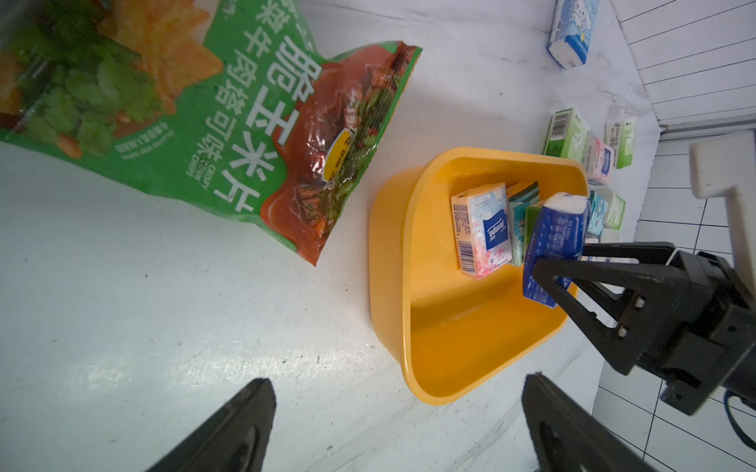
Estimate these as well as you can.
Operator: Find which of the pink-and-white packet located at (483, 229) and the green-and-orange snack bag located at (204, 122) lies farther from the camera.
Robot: pink-and-white packet
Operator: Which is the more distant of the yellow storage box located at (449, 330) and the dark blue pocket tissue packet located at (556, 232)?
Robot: yellow storage box
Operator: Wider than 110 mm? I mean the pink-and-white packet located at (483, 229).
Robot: No
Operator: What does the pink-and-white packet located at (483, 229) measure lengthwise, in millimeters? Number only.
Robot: 75
